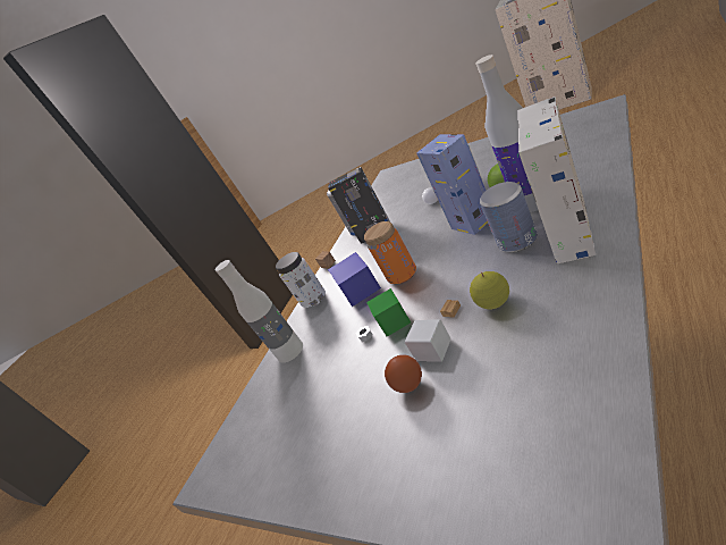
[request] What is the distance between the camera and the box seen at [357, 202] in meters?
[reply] 1.128 metres.
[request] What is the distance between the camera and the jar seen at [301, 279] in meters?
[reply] 1.019 metres.
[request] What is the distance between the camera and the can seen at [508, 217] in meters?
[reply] 0.825 metres.
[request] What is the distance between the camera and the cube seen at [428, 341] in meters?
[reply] 0.723 metres.
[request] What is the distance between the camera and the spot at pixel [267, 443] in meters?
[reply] 0.788 metres.
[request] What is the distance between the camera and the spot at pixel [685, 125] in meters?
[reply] 2.203 metres.
